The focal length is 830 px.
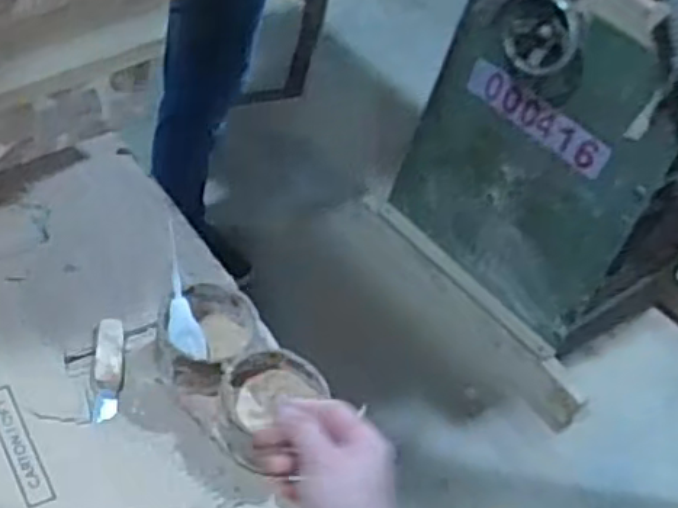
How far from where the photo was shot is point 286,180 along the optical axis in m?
2.170

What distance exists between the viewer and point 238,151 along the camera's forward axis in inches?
89.13

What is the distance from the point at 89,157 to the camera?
0.832 meters

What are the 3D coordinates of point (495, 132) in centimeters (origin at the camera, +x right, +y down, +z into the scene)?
(26.8, -21.3, 166.9)

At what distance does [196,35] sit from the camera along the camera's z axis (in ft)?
4.586

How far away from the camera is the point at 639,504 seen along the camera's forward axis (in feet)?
5.256

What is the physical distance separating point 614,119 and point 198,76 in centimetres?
67.0

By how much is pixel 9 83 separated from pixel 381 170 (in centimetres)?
145.7

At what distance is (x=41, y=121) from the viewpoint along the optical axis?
0.792 metres

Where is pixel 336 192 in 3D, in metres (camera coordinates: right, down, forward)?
(-0.019, -0.144, 2.098)

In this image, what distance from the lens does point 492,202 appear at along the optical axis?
5.682 feet

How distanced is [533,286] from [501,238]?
111 mm

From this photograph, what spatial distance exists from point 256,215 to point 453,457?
747 millimetres

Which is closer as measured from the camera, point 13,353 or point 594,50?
point 13,353

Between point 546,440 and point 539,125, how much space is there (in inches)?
24.02

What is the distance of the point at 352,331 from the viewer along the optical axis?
5.531ft

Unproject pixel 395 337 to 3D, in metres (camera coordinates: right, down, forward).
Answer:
(0.100, 0.164, 1.664)

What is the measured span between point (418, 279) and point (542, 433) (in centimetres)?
38.8

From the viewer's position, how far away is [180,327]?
66.6 centimetres
